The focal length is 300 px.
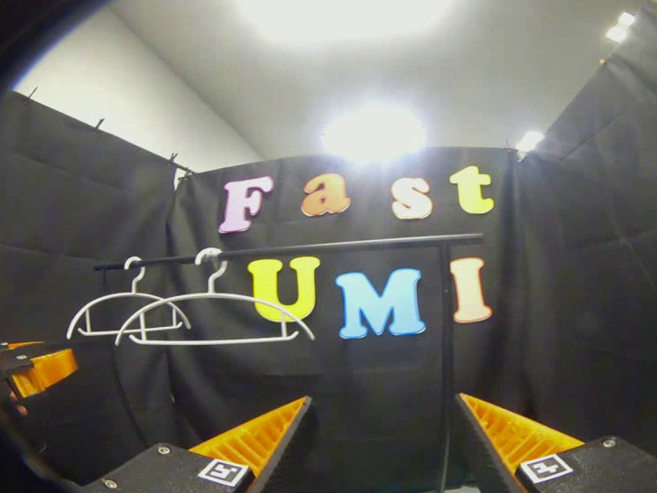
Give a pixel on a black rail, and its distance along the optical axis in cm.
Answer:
[364,244], 43.2 cm

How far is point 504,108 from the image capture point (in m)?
2.240

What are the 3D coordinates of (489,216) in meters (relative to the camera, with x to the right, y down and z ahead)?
(0.708, -0.166, 1.144)

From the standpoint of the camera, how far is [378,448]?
0.999m

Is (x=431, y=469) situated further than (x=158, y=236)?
No

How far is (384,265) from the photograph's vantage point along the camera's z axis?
3.898ft

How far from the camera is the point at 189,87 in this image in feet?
6.838

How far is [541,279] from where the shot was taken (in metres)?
0.890

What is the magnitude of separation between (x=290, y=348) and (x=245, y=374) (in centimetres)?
25.7

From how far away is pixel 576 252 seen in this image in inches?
26.93

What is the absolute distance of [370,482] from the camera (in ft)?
3.147

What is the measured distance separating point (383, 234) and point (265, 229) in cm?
53.7

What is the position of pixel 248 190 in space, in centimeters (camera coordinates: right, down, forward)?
(-40.8, -32.1, 140.3)

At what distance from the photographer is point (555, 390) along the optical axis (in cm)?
64.2

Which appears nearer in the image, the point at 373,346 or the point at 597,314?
the point at 597,314

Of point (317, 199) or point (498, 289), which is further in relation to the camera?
point (317, 199)

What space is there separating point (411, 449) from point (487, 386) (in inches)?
19.50

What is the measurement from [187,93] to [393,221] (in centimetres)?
239.8
